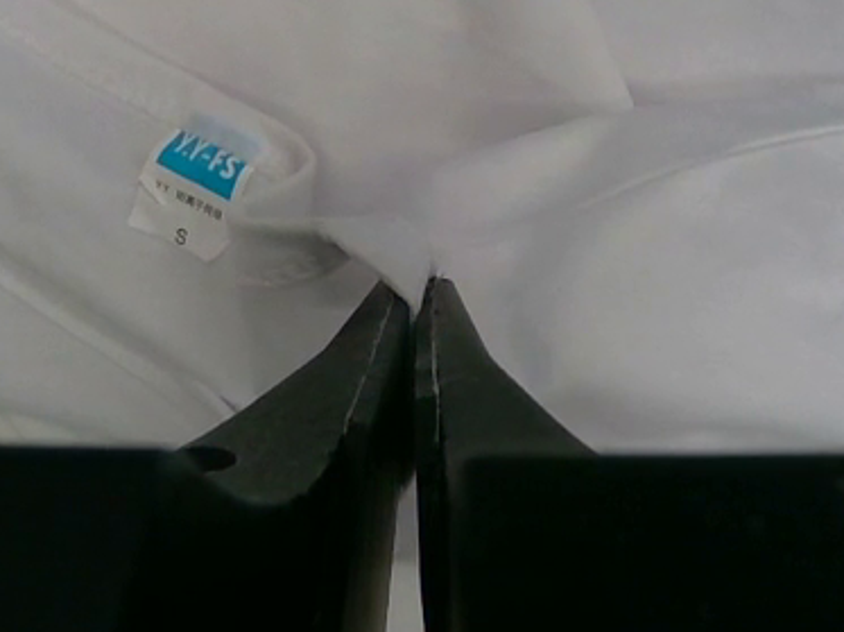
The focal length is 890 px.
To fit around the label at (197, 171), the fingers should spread 0.022 m.
